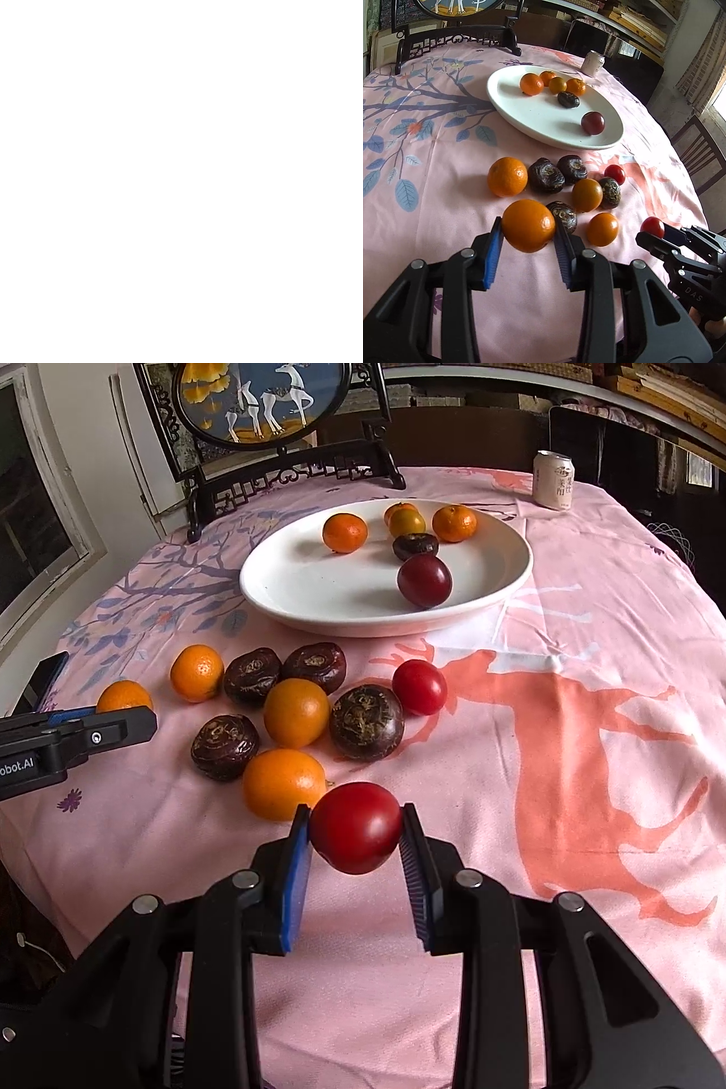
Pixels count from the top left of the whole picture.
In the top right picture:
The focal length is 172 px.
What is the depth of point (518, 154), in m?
0.216
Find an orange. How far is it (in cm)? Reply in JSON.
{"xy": [529, 225], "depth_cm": 10.2}
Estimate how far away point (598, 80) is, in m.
0.476
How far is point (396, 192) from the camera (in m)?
0.148
